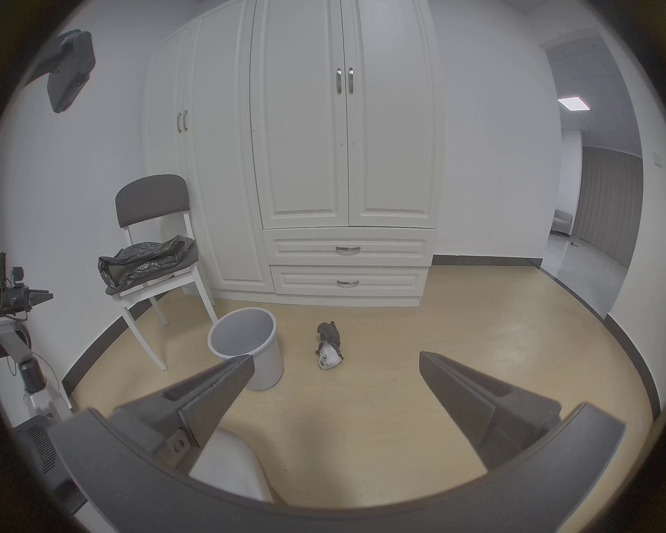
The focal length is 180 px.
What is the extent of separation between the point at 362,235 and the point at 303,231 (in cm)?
26.1

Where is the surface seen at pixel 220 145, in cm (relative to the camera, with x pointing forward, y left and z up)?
(63.4, 50.8, 54.8)

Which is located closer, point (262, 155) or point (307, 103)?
point (307, 103)

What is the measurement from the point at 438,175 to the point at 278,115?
697 mm

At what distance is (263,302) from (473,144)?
5.918 feet

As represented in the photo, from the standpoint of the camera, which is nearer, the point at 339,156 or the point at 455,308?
the point at 339,156

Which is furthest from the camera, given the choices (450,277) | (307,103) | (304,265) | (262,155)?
(450,277)

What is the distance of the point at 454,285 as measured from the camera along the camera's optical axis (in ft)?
3.652

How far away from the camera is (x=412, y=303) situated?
932 mm

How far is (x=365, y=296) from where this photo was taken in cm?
93.5

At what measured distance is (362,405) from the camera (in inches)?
19.71

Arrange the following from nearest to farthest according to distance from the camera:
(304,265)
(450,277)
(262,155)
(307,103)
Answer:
(307,103) < (262,155) < (304,265) < (450,277)

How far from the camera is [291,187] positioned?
0.713 meters

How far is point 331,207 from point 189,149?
784 millimetres

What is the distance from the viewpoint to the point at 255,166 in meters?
0.677

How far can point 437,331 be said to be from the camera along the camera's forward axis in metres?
0.771

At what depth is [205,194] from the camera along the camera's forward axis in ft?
2.444

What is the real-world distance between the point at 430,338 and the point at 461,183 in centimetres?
111.5

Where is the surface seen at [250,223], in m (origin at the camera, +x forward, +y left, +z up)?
(0.801, 0.392, 0.207)

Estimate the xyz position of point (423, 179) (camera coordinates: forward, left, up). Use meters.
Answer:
(0.645, -0.370, 0.358)

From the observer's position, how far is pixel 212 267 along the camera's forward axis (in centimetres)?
94.0

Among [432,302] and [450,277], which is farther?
[450,277]

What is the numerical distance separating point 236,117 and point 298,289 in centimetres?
88.2
